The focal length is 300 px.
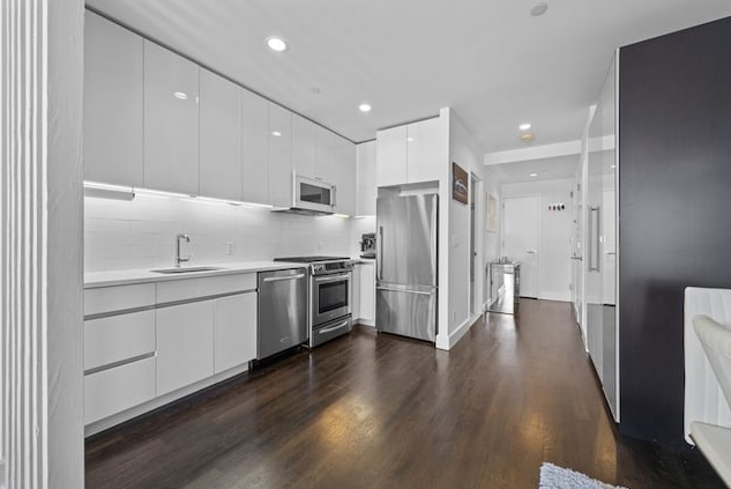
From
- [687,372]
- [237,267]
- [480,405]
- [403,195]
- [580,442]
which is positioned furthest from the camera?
[403,195]

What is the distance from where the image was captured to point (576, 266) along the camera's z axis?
4673 mm

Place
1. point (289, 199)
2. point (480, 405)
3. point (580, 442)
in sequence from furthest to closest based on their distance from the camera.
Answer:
point (289, 199), point (480, 405), point (580, 442)

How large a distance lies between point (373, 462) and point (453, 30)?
2728 mm

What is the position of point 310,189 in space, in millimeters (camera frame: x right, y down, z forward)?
(-649, -648, 3529)

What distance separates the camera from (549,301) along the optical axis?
19.3ft

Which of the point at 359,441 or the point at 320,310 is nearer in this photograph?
the point at 359,441

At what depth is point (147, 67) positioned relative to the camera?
2.17 m

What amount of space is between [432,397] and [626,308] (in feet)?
4.63

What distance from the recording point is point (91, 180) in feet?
6.30

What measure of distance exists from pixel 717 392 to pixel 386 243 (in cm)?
285

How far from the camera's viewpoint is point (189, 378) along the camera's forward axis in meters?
2.20

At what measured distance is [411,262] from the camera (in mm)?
3601

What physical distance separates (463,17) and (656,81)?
1.21 meters

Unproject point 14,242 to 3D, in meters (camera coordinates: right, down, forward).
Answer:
(-0.91, -0.01, 0.78)

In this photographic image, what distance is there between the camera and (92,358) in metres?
1.73

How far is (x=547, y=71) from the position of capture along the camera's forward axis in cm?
257

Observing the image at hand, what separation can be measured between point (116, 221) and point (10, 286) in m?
1.77

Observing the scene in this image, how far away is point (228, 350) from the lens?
8.06 ft

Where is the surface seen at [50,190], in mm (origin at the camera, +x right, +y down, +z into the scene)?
(-788, -136, 751)

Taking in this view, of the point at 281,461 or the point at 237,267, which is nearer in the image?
the point at 281,461

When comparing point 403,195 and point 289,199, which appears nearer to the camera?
point 289,199

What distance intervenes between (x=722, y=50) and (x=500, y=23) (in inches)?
46.3
